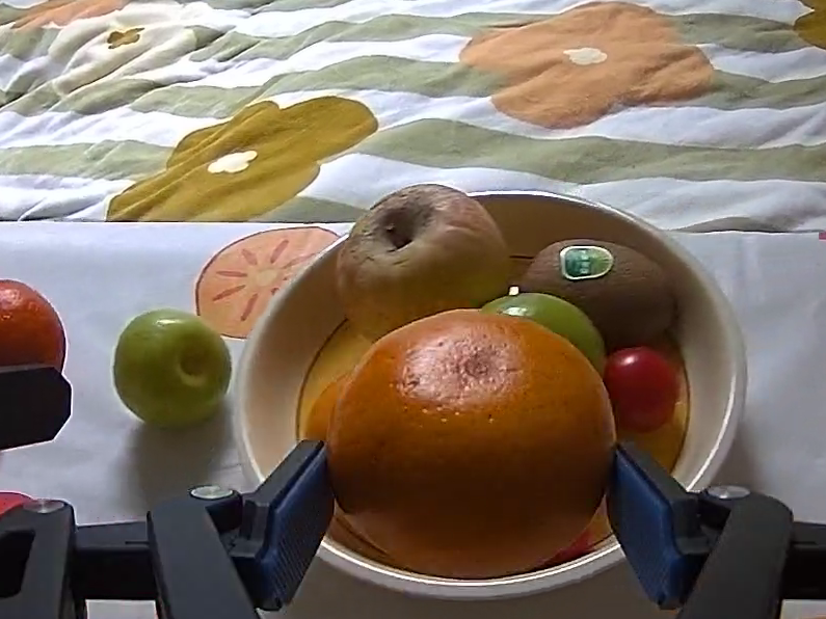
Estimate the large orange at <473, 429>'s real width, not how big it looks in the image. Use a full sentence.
The physical width of the large orange at <473, 429> comes out to 49 millimetres.
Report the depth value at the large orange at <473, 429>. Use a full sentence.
The range from the camera to the large orange at <473, 429> is 122 millimetres.
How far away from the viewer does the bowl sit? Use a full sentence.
Looking through the camera, the bowl is about 343 millimetres away.
